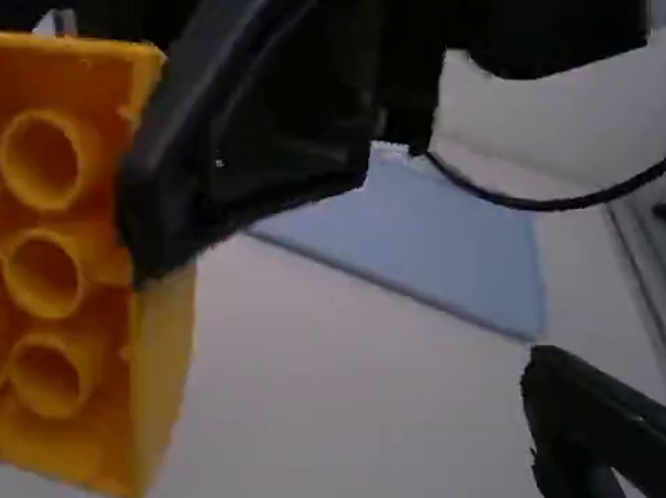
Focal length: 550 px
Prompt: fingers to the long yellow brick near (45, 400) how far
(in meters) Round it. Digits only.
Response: 0.04

